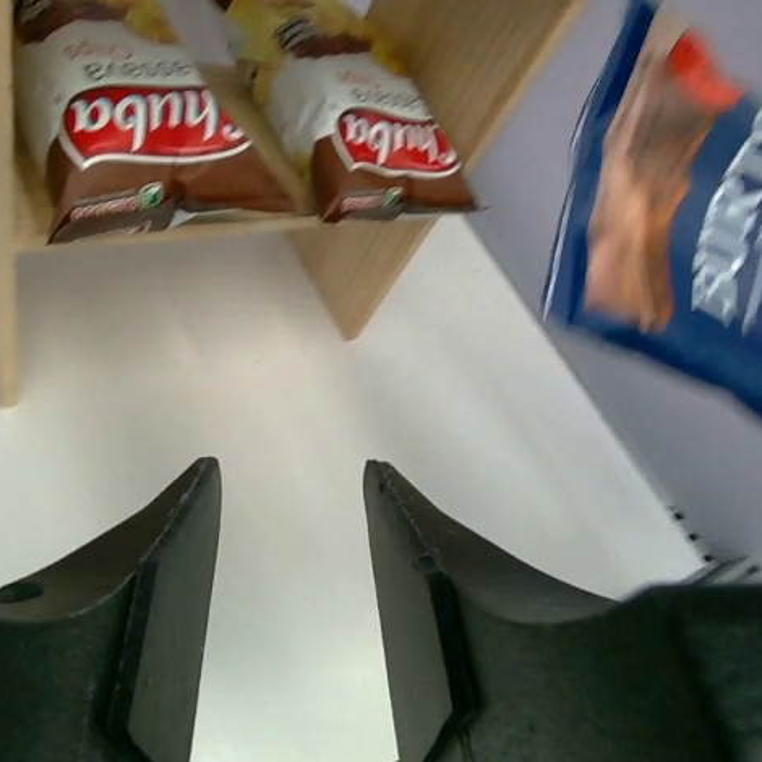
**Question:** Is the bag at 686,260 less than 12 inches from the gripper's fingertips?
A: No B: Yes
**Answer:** B: Yes

